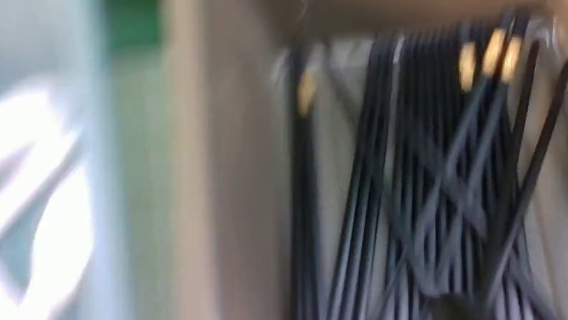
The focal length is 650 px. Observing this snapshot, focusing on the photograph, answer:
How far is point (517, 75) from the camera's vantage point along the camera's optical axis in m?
0.34

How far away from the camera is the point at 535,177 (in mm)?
313

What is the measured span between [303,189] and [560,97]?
0.14 m

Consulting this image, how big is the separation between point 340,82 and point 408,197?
7.5 centimetres

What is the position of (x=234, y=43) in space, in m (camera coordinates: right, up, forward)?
(-0.023, 0.055, 0.310)

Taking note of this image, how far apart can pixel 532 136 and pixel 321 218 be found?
0.11 m

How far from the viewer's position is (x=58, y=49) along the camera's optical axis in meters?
0.36

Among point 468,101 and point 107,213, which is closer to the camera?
point 107,213

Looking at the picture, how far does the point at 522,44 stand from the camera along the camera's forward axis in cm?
33.8

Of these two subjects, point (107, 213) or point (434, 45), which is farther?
point (434, 45)

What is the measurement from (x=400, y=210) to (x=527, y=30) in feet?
0.39

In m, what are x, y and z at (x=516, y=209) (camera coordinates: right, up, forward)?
(0.111, -0.023, 0.308)

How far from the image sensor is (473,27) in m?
0.35

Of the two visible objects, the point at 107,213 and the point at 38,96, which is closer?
the point at 107,213

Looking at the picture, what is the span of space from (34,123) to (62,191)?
0.147 feet

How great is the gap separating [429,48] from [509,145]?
2.72 inches

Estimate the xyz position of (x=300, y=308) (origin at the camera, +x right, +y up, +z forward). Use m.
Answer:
(0.008, -0.070, 0.309)

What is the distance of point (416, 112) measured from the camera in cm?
33.6

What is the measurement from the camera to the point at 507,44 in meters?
0.34

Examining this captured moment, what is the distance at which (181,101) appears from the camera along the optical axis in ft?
0.90

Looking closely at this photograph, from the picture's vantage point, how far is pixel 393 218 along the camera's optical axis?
32.0 centimetres
